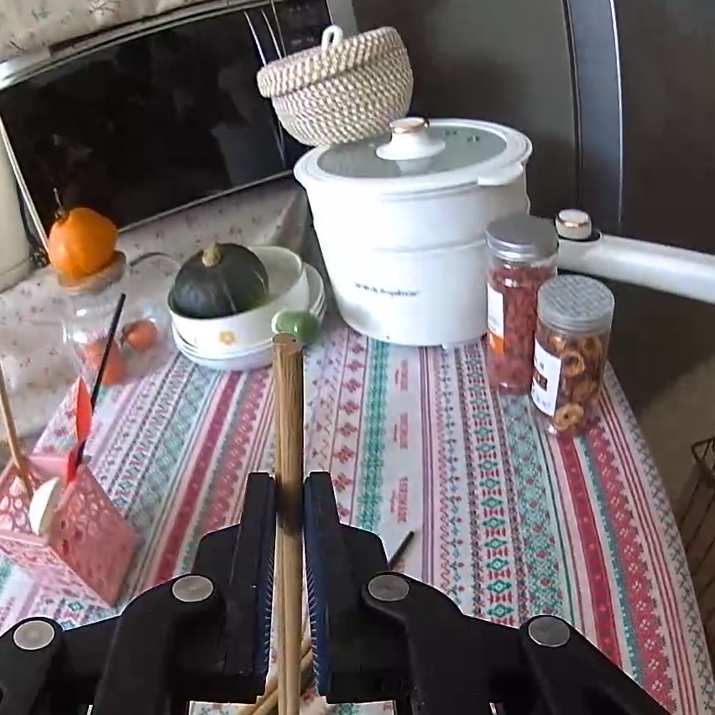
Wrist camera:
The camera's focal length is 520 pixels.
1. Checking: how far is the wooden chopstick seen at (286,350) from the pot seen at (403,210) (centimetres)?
They're about 31.0 centimetres apart.
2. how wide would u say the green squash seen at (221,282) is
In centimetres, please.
9.7 centimetres, roughly.
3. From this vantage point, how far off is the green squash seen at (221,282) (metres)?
Looks like 0.508 metres.
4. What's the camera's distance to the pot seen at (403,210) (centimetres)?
I'd say 40.5 centimetres.
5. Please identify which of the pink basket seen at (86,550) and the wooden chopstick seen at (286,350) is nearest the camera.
The wooden chopstick is closer to the camera.
